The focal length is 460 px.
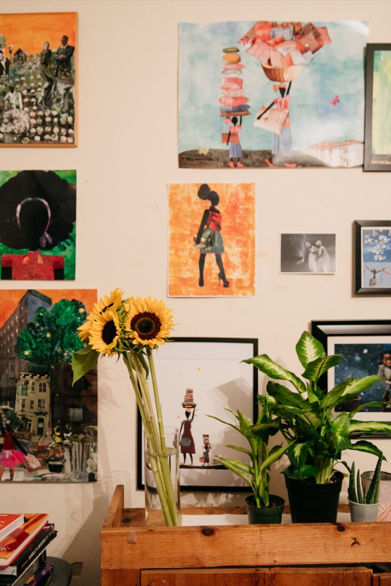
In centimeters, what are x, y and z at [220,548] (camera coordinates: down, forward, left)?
(51, 91, -5)

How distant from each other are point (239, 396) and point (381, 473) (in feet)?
1.26

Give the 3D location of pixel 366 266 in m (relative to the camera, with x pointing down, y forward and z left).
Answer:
(-0.07, 1.23, -0.46)

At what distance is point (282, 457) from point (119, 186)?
2.79 feet

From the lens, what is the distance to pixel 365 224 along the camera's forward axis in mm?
1223

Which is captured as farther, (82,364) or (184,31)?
(184,31)

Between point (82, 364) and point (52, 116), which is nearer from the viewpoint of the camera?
point (82, 364)

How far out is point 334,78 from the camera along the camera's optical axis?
4.02ft

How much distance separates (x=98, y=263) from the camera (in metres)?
1.24

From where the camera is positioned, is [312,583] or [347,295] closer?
[312,583]

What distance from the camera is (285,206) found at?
124cm

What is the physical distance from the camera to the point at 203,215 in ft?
4.04

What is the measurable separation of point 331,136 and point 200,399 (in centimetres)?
78

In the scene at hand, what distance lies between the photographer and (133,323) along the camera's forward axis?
0.98 m

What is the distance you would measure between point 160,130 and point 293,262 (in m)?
0.50

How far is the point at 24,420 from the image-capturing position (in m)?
1.24

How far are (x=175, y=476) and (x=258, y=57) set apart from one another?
1.07m

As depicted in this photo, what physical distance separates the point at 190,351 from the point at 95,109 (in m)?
0.70

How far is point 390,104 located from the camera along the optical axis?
4.01ft

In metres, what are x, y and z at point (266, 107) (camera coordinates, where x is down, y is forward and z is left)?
(-0.49, 1.23, -0.19)

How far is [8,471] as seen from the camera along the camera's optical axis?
1239 mm
